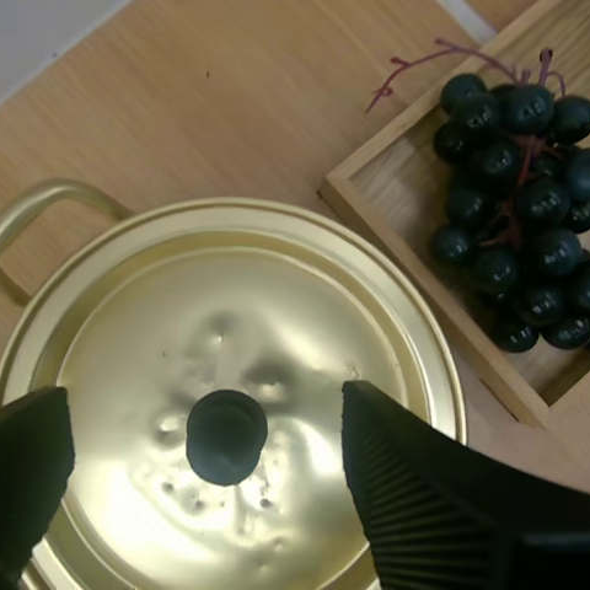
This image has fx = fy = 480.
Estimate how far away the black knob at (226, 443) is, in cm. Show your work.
Actual size ≈ 3.0 cm
Edges: (226, 390), (226, 486)
Size in pixels = 486 - 390 = 96 px
Depth = focal length * actual size / size in pixels = 480 * 3.0 / 96 = 15.0 cm
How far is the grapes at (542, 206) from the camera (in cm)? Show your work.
Actual size ≈ 1.9 cm
Edges: (542, 178), (542, 223)
Size in pixels = 223 - 178 = 45 px
Depth = focal length * actual size / size in pixels = 480 * 1.9 / 45 = 20.3 cm
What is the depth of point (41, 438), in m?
0.104
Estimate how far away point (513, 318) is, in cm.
22.0
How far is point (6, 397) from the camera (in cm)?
17.0
